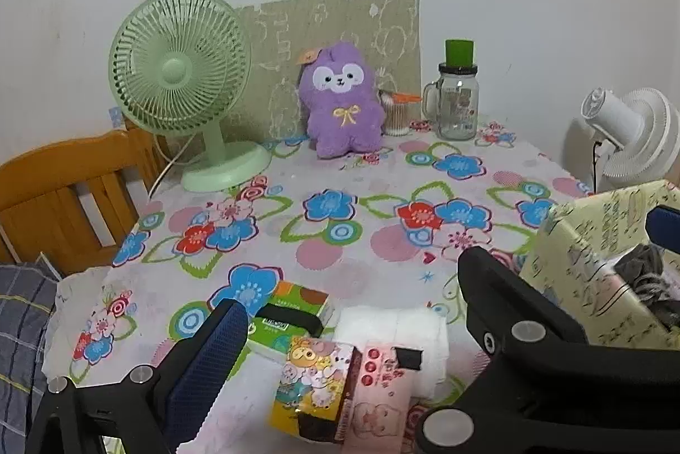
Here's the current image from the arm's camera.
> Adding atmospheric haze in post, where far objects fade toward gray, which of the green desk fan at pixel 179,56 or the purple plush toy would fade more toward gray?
The purple plush toy
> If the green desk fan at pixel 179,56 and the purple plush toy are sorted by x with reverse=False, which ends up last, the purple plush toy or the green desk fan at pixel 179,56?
The purple plush toy
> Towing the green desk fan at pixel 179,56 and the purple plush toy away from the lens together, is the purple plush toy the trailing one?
No
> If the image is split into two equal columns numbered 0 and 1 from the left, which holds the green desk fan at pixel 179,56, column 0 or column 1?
Column 0
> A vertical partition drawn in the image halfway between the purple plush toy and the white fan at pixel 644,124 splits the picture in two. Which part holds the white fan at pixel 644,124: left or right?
Right
